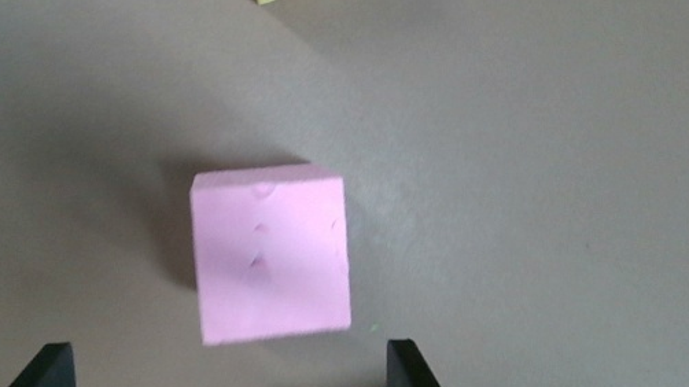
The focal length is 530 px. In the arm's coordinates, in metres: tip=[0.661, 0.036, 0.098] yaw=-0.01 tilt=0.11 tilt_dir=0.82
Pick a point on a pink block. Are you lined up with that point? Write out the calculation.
Pink block: pixel (271, 254)
Spot straight below the gripper: (229, 300)
Gap right in the picture ≈ 0.017 m
Gap up in the picture ≈ 0.018 m
Picture right, in the arm's axes = (cos(yaw), sin(yaw)) = (cos(-0.01), sin(-0.01)) = (1.000, -0.010)
Picture up, in the arm's axes = (-sin(yaw), cos(yaw)) = (0.010, 1.000)
Move = gap right × picture right + gap up × picture up = 0.017 × (1.000, -0.010) + 0.018 × (0.010, 1.000) = (0.017, 0.018) m
New position = tip + move = (0.661, 0.036) + (0.017, 0.018) = (0.678, 0.054) m
Length of the move = √(0.017² + 0.018²) = 0.025 m
Lined up (within 0.02 m)? 0.025 ≥ 0.02, so no
